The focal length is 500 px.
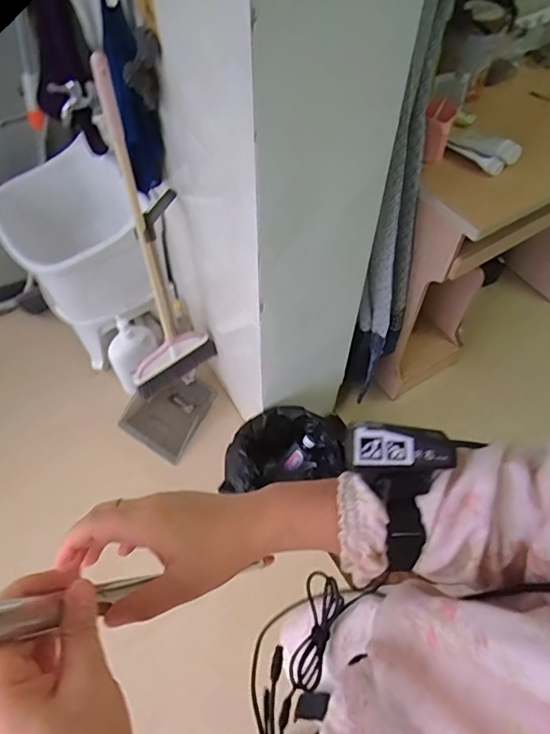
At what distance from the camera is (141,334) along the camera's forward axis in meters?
1.604

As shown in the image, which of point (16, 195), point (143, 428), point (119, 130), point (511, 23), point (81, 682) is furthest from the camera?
point (143, 428)

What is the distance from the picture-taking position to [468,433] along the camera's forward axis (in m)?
1.758

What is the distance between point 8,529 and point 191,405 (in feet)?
2.085

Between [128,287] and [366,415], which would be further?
[366,415]

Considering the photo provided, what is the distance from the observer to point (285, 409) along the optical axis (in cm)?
132.7

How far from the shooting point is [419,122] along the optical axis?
1015 mm

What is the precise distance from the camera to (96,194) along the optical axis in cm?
145.4

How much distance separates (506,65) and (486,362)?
93.8 centimetres

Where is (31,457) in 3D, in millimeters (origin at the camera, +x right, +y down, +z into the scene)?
(-765, 284, 1566)

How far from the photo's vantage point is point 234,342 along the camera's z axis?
1438 mm

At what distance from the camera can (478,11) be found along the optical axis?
1102mm

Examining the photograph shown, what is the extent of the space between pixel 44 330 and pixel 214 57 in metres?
1.476

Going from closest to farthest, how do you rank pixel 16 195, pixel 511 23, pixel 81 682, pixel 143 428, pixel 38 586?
pixel 81 682
pixel 38 586
pixel 511 23
pixel 16 195
pixel 143 428

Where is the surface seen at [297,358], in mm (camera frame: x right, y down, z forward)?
(61, -22, 1317)

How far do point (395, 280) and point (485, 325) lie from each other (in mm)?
796

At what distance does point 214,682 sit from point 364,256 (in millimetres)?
1109

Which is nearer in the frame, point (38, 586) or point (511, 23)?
point (38, 586)

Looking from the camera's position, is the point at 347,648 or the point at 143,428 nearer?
the point at 347,648

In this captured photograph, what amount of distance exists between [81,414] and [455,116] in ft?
4.660

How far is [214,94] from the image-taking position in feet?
2.431

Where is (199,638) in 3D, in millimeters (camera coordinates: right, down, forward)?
(-198, 710, 1303)

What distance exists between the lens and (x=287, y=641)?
0.799 m
